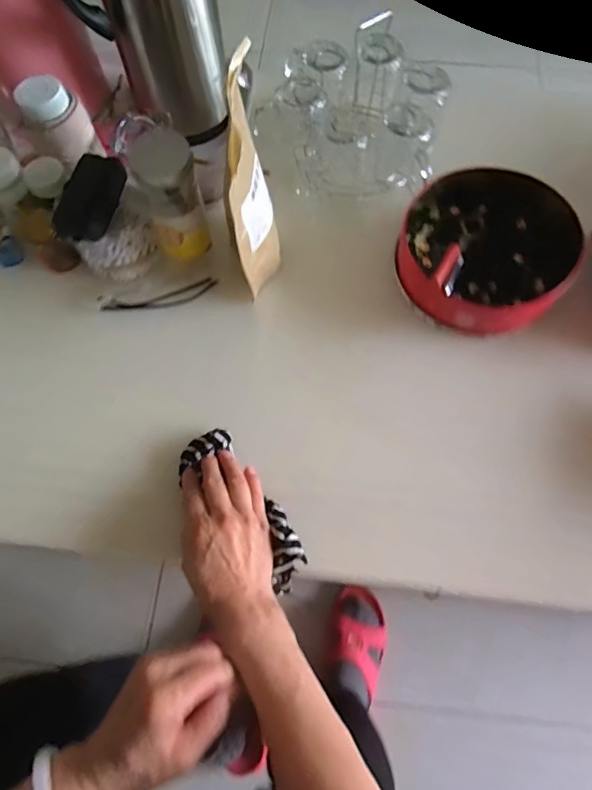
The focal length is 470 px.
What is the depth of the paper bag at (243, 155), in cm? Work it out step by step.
Edge pixels: (228, 65), (261, 290)
True size ≈ 23.0 cm
Size in the image = √((261 - 228)² + (290 - 65)²) = 227 px
Distance = focal length × true size / size in the image = 470 × 23.0 / 227 = 47.6 cm
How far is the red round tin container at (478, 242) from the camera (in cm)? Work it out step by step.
Edge pixels: (394, 250), (585, 250)
True size ≈ 21.6 cm
Size in the image = 585 - 394 = 191 px
Distance = focal length × true size / size in the image = 470 × 21.6 / 191 = 53.2 cm
